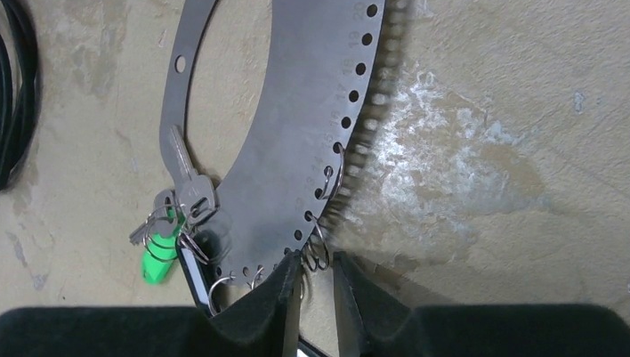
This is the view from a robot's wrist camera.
Give me the range from the camera to point [596, 64]. Round it.
11cm.
Which is nearest the camera out of point [537, 222] and point [41, 4]?
Point [537, 222].
Looking at this photo, what's the depth of point [441, 128]? Round it.
13cm.
